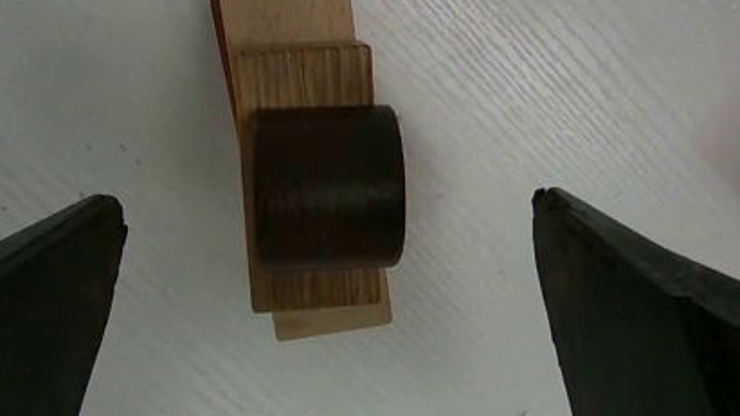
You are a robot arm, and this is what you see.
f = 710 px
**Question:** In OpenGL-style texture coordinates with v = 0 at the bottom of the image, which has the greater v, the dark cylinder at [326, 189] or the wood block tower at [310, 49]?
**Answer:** the wood block tower

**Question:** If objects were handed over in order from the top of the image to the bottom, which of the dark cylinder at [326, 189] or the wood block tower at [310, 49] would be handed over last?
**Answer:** the dark cylinder

